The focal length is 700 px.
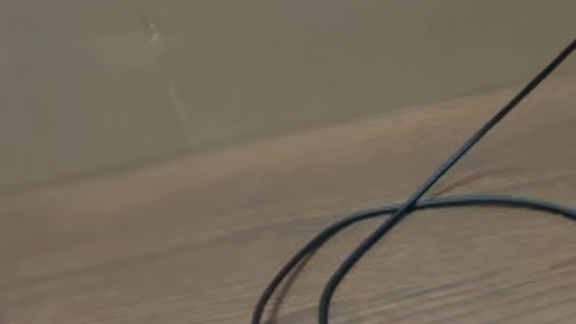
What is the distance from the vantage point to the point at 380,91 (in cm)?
63.6

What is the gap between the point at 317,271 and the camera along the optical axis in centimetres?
45.1

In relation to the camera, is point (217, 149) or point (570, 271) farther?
point (217, 149)

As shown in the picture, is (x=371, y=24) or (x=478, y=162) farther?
(x=371, y=24)

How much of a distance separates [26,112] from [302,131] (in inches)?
10.16

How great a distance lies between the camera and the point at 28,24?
24.87 inches

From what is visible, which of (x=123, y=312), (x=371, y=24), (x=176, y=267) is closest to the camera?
(x=123, y=312)

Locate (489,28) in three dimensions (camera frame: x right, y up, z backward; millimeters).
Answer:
(181, 119, -603)

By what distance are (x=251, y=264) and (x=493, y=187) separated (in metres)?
0.18

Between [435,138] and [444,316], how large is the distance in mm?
217

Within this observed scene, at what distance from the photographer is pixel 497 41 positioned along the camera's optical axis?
0.61m

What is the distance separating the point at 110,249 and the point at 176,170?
0.394 feet

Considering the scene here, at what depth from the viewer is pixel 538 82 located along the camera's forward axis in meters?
0.55

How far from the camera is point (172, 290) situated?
0.48 m

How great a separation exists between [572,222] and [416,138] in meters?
0.18

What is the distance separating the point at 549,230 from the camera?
41.9 centimetres

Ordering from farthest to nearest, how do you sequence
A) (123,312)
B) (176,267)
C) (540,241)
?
1. (176,267)
2. (123,312)
3. (540,241)

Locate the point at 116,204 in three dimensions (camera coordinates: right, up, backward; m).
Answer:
(-0.147, -0.036, -0.624)

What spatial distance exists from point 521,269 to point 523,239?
0.03 meters

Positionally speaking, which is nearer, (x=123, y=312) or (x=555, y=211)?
(x=555, y=211)

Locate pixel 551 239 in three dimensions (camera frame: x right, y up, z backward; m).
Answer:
(0.160, -0.047, -0.412)

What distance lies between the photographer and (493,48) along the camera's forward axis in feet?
2.00

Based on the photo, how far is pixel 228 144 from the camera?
67.1 centimetres
